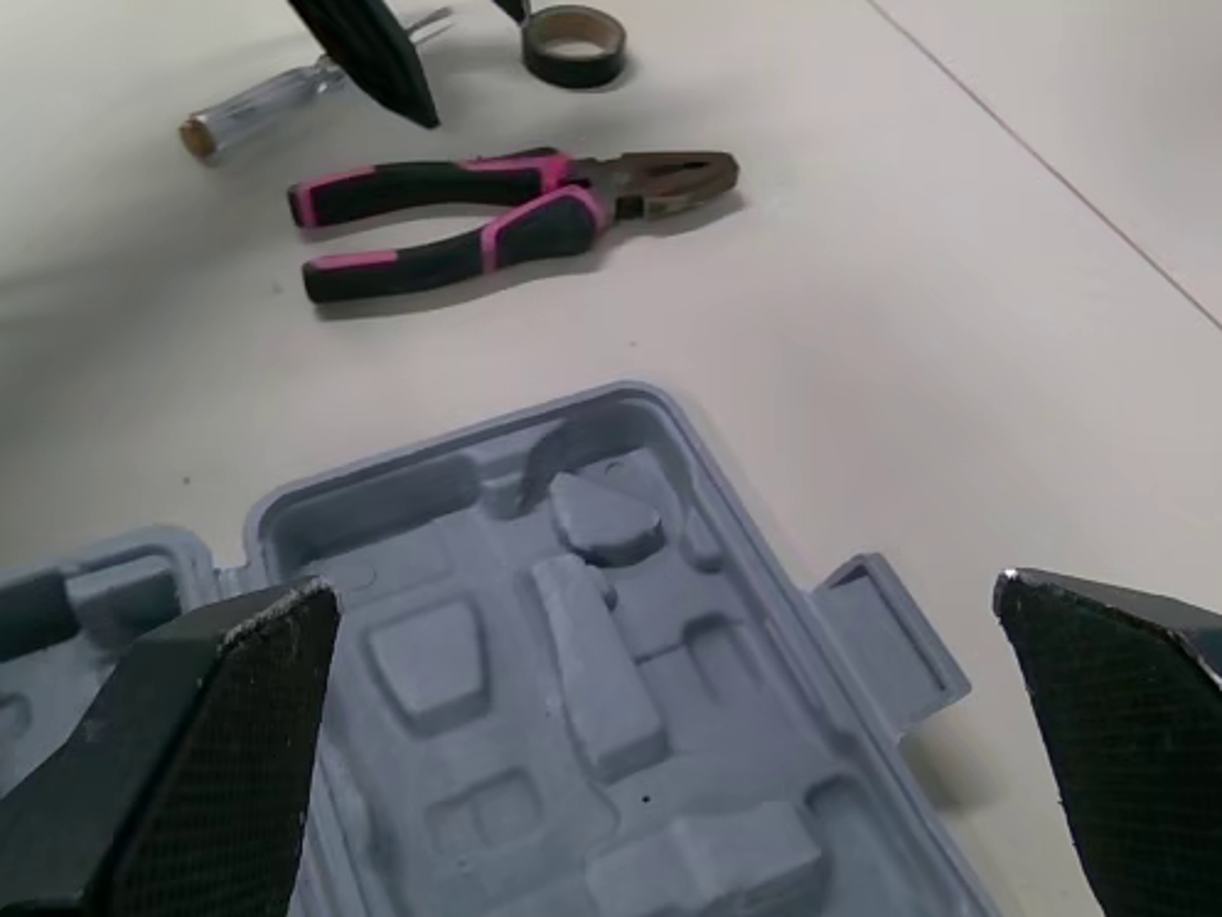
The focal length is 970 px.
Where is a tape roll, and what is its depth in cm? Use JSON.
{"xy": [554, 33], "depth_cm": 38.8}
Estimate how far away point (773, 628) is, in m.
0.232
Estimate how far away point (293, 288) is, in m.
0.312
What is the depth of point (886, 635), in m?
0.219
